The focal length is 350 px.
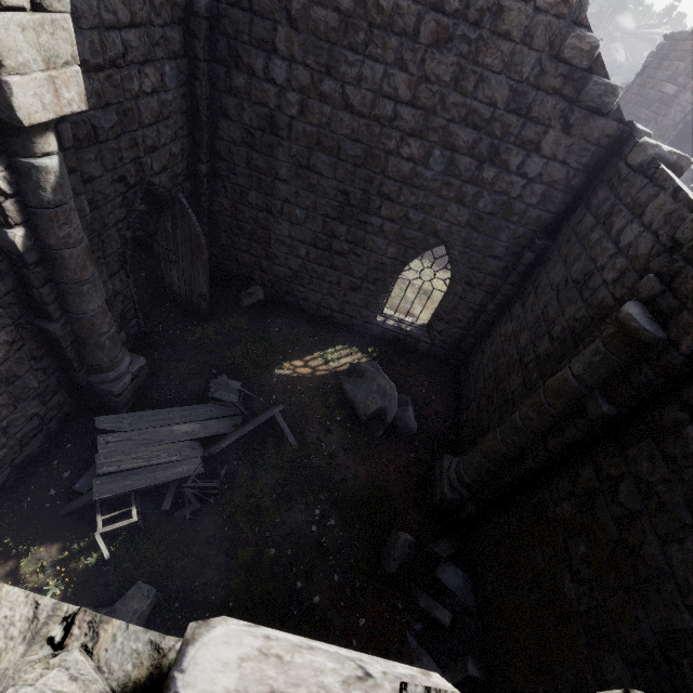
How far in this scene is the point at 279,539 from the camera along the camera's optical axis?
675cm

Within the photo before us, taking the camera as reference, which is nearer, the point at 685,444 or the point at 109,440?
the point at 685,444

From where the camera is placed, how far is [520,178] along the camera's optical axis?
300 inches

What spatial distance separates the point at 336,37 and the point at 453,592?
10.9m

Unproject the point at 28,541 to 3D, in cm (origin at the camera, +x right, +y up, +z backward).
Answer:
(-529, -325, -577)

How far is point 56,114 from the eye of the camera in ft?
13.0

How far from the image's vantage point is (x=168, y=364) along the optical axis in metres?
8.66

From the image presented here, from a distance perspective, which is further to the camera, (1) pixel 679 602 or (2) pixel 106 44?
(2) pixel 106 44

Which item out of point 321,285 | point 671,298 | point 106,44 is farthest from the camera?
point 321,285

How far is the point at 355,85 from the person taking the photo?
7.02 m

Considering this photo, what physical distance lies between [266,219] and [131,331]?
14.5 ft

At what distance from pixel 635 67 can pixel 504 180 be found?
97.7 metres

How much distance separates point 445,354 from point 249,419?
6541 millimetres

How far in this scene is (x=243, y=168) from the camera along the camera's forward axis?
28.1 ft

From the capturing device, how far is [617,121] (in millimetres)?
6707

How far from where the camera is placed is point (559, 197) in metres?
7.74

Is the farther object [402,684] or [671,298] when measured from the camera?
[671,298]

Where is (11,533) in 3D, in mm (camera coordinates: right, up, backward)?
(-5520, -3076, -5707)

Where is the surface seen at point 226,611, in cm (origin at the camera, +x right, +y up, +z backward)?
(-204, -452, -591)

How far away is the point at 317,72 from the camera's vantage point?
7000mm

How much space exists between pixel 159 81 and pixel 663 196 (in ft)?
29.1

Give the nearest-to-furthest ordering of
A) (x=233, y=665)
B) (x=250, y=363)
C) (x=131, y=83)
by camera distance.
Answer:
(x=233, y=665), (x=131, y=83), (x=250, y=363)

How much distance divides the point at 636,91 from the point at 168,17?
1050 inches
